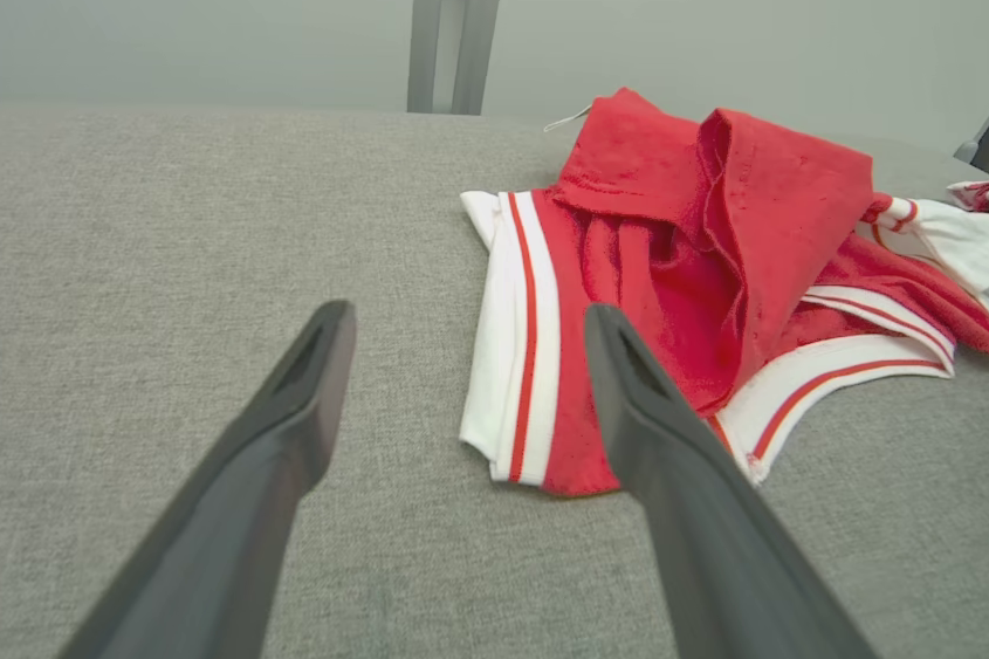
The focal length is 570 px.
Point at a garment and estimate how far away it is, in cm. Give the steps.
Position in the image: (688, 226)
Edge pixels: (602, 98), (773, 457)
Apparent size = sqrt((773 - 602)**2 + (457 - 98)**2) = 398 px
True size ~ 17.4 cm
Depth = focal length * true size / apparent size = 570 * 17.4 / 398 = 24.9 cm
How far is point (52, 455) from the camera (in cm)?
16.6
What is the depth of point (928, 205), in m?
0.287
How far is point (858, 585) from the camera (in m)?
0.172
